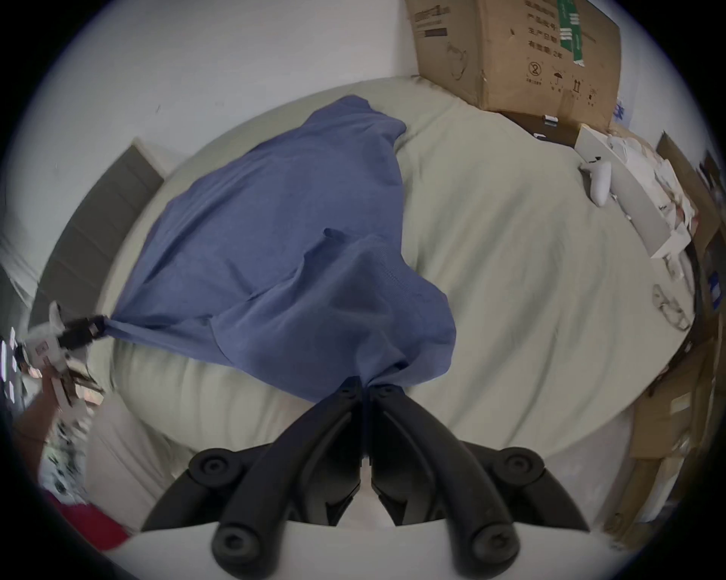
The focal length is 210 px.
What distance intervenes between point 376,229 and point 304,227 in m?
0.082

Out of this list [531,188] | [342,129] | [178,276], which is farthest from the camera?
[342,129]

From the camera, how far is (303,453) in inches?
1.98

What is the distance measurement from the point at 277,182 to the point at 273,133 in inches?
13.67

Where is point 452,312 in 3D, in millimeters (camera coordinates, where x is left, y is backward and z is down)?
(-71, -160, 17)

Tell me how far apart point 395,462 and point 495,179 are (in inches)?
11.75

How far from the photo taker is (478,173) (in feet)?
0.733

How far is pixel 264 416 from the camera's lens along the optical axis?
0.158 metres

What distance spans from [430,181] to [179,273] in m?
0.367

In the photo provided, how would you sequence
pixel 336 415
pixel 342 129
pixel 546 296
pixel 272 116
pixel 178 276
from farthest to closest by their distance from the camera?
1. pixel 272 116
2. pixel 342 129
3. pixel 178 276
4. pixel 546 296
5. pixel 336 415

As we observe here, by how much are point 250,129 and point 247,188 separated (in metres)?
0.580

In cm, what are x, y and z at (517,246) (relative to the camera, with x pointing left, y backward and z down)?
(-15.0, -17.2, -4.3)

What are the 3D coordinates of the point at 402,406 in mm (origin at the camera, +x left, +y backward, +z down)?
(-15, -74, 45)

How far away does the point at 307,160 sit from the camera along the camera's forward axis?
0.282m

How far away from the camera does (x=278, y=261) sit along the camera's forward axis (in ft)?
0.709

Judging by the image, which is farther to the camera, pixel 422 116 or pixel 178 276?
pixel 422 116

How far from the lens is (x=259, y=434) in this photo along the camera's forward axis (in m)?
0.152

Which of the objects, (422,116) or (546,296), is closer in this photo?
(546,296)

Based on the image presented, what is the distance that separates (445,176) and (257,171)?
0.991ft

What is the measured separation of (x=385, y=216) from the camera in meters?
0.208

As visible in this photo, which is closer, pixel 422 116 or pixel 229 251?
pixel 229 251

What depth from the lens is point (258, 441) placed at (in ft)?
0.490

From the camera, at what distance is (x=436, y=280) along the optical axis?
17.4cm
